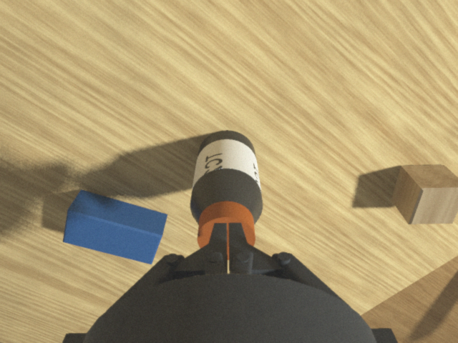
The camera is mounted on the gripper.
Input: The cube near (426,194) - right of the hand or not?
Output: Yes
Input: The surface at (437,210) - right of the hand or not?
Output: Yes
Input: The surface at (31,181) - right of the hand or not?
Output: No
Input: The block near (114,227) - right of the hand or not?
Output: No
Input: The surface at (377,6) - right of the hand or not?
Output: Yes
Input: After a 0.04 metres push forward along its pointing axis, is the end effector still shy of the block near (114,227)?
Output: Yes
